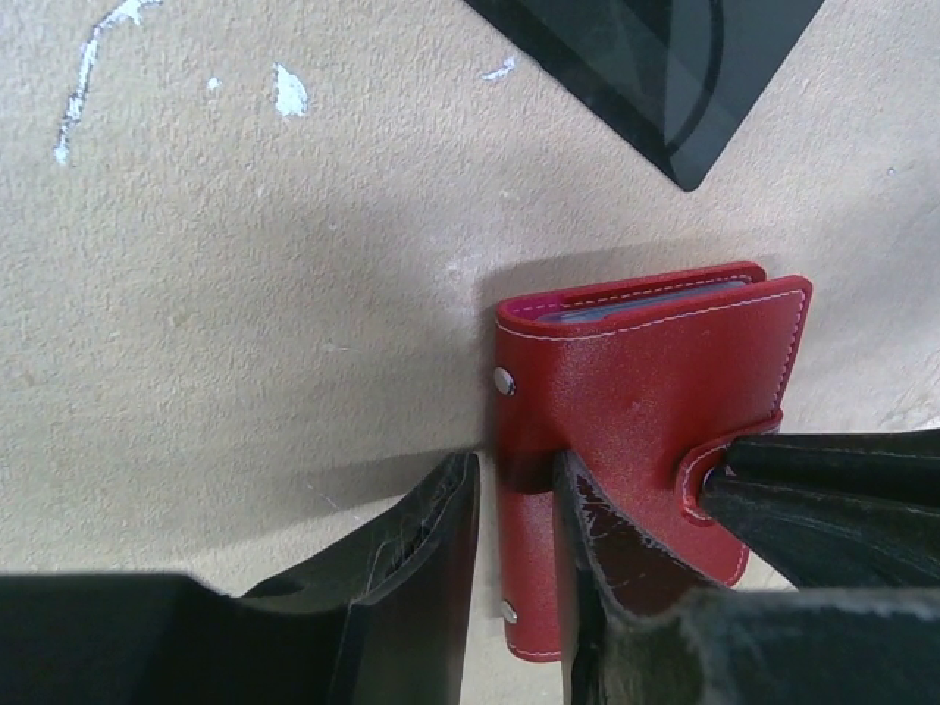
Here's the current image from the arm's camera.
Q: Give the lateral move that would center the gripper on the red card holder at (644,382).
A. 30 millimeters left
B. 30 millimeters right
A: B.
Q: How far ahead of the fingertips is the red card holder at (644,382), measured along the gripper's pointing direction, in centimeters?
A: 1.1 centimeters
